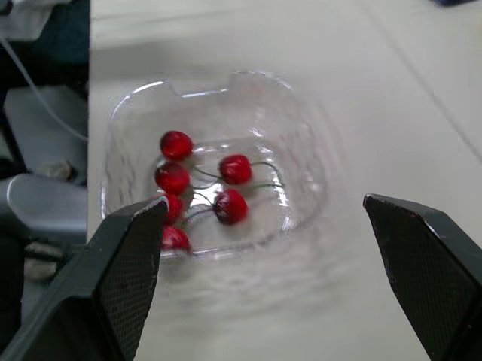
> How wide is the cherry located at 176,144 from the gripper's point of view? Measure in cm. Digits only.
3.1
